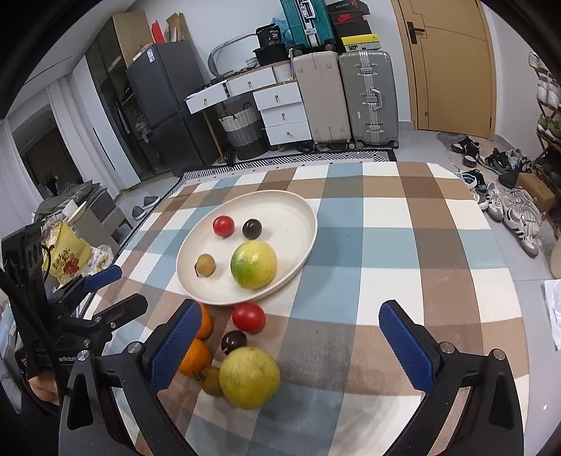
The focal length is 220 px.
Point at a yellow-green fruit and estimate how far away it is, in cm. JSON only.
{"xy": [250, 374], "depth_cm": 12.8}
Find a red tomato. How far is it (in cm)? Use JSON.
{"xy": [248, 317], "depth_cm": 18.5}
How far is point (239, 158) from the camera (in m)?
1.869
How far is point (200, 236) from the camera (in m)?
0.316
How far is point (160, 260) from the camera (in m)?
0.330
